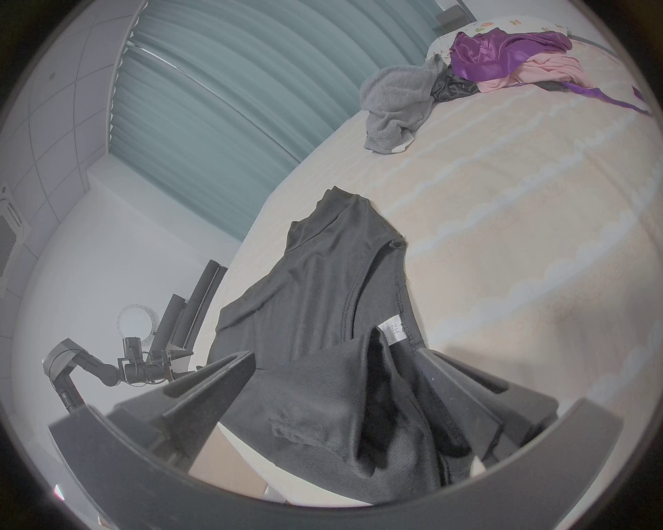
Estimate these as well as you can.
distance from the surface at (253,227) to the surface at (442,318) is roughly 43.8 in
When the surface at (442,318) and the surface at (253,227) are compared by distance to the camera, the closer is the surface at (442,318).
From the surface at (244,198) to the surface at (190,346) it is 72.4 in.
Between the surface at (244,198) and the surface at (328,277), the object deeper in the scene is the surface at (244,198).
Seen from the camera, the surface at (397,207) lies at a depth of 8.0 in.
